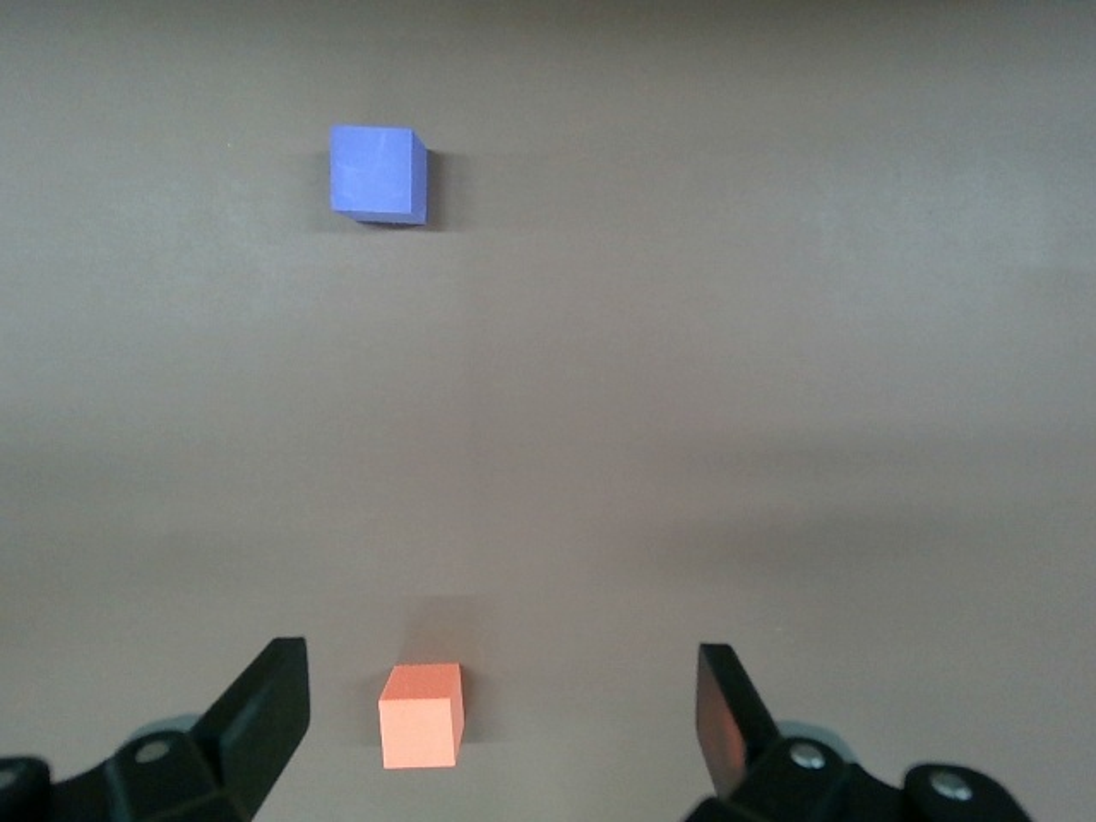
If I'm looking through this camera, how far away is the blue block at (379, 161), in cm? That's 47.9 centimetres.
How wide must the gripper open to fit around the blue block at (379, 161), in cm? Just about 6.9 centimetres.
